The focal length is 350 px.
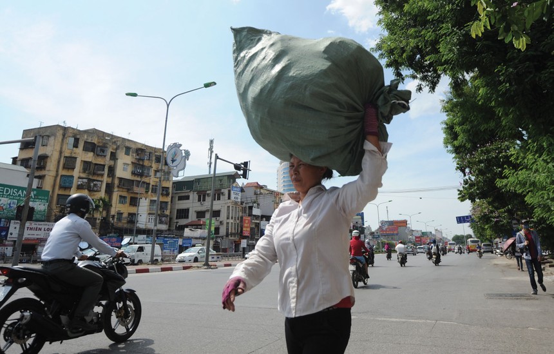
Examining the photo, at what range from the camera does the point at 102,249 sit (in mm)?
3908

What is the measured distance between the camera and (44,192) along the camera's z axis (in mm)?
31172

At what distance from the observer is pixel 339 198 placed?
1.72 meters

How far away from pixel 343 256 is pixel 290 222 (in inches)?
12.8

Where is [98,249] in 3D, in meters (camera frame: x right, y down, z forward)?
(-1.97, 0.81, 3.89)

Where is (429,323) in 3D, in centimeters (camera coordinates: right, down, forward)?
(218, 208, 499)

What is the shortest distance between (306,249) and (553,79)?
6.58 meters

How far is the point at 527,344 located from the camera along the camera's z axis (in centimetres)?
391

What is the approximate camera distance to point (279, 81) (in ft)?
5.49

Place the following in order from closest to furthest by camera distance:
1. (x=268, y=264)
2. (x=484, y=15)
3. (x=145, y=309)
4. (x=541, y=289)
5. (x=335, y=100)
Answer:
1. (x=335, y=100)
2. (x=268, y=264)
3. (x=484, y=15)
4. (x=145, y=309)
5. (x=541, y=289)

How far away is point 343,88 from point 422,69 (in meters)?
10.4

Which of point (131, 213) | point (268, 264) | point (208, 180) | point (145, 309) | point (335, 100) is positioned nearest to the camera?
point (335, 100)

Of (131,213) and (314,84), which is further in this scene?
(131,213)

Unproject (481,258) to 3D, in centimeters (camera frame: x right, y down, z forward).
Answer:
(2004, 795, 3434)

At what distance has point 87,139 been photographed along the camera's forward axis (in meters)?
42.9

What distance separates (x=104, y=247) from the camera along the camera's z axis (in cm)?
391

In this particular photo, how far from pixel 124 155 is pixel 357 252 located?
43.7 meters

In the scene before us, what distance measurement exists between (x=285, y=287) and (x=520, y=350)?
3.37 meters

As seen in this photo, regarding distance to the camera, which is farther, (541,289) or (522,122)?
(541,289)

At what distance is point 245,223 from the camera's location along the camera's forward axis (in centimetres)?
5066

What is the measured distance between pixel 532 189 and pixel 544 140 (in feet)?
4.34

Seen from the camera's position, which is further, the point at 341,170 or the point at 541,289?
the point at 541,289

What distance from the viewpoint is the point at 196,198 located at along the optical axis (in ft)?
183
